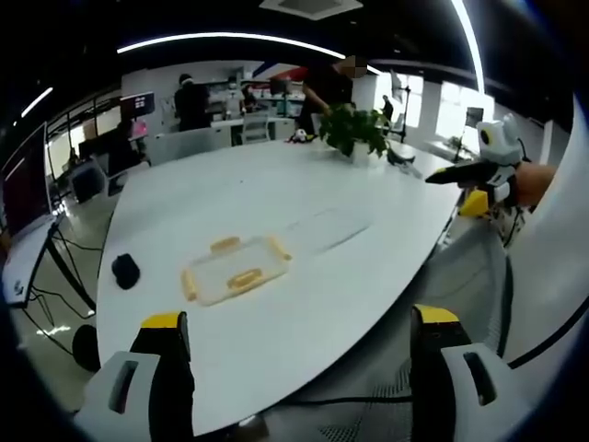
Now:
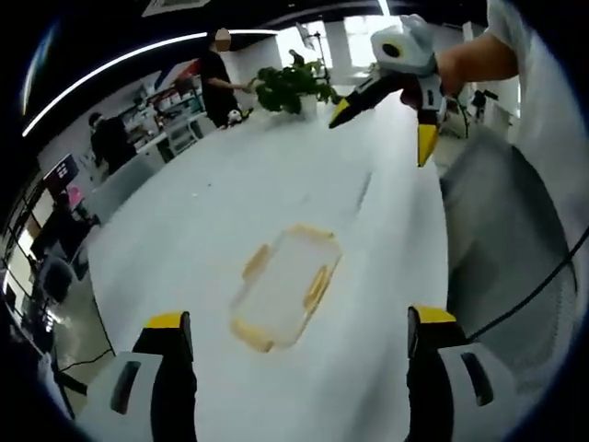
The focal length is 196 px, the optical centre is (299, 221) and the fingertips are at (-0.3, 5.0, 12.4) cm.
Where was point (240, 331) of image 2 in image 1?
[185, 279]
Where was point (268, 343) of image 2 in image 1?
[191, 295]
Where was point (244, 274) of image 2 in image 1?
[212, 247]
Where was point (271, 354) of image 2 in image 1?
[190, 303]
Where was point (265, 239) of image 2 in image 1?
[241, 234]
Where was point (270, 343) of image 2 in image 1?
[193, 295]
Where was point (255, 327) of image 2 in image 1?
[193, 282]
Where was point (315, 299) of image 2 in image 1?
[239, 288]
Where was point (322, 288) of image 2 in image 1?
[250, 285]
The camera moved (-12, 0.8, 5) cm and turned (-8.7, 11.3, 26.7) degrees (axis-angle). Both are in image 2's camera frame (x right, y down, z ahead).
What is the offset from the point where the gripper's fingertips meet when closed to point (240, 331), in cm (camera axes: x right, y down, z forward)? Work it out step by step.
Match in image 1: (185, 279)
Lens distortion: too large to triangulate
Estimated depth ≈ 22.5 cm
Right of the camera ≈ -7.9 cm
Down from the camera ≈ 14.7 cm
Offset = (right, down, depth) − fingertips = (-7.9, 14.7, 22.5) − (-0.3, 5.0, 12.4) = (-7.6, 9.7, 10.1) cm
Between the fingers? no
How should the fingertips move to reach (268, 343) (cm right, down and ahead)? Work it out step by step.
Match in image 1: (191, 295)
Lens distortion: too large to triangulate
Estimated depth ≈ 20.9 cm
Right of the camera ≈ -3.9 cm
Down from the camera ≈ 15.4 cm
Offset = (right, down, depth) − fingertips = (-3.9, 15.4, 20.9) − (-0.3, 5.0, 12.4) = (-3.6, 10.4, 8.5) cm
Between the fingers? no
